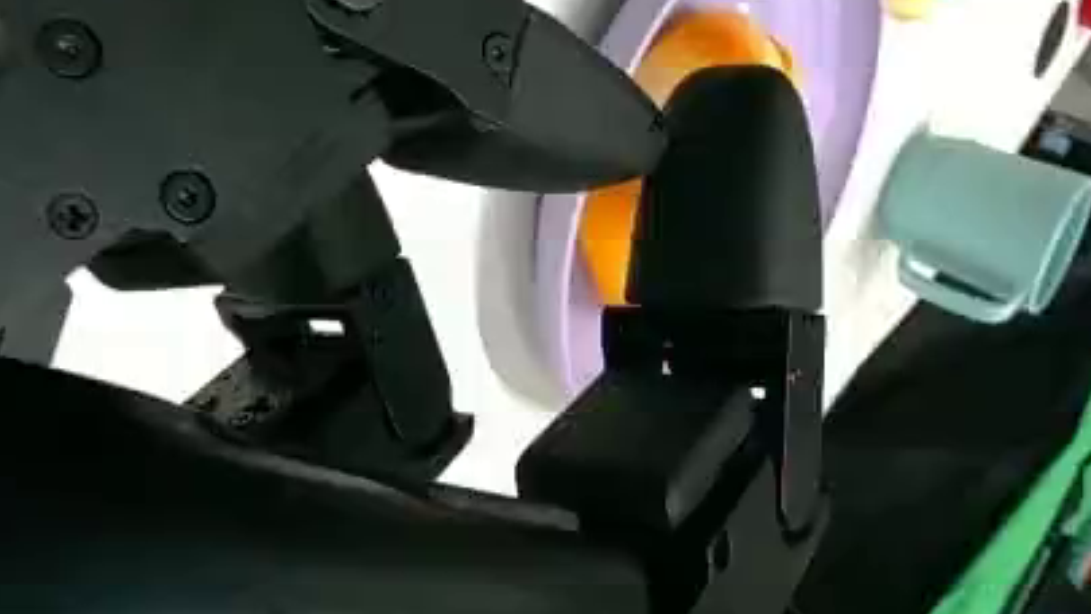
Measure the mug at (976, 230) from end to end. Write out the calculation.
Real size ~ 11.3 cm
Edges: (882, 199), (1072, 262)
Apparent size = sqrt((1072 - 882)**2 + (262 - 199)**2) = 200 px
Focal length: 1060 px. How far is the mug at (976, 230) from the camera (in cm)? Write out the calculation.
Distance = focal length * real size / apparent size = 1060 * 11.3 / 200 = 59.9 cm
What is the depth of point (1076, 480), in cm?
116.4
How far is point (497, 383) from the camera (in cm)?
33.4
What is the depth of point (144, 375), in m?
0.23
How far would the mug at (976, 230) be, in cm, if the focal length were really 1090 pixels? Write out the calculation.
Distance = focal length * real size / apparent size = 1090 * 11.3 / 200 = 61.6 cm
